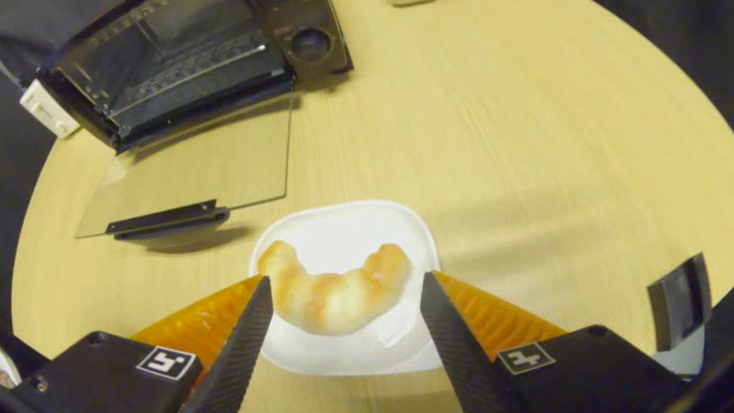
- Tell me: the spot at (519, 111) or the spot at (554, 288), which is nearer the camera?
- Pretty sure it's the spot at (554, 288).
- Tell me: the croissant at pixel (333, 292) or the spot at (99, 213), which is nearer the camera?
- Pretty sure it's the croissant at pixel (333, 292).
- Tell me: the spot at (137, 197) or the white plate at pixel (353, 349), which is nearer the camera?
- Pretty sure it's the white plate at pixel (353, 349).
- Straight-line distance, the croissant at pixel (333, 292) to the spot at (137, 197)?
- Straight line: 10.7 inches.
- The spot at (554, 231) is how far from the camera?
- I'd say 7.5 inches.
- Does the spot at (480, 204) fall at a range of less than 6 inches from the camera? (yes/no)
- no
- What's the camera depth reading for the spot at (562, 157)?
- I'd say 8.3 inches.
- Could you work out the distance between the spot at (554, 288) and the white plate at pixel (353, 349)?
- I get 5.2 inches.
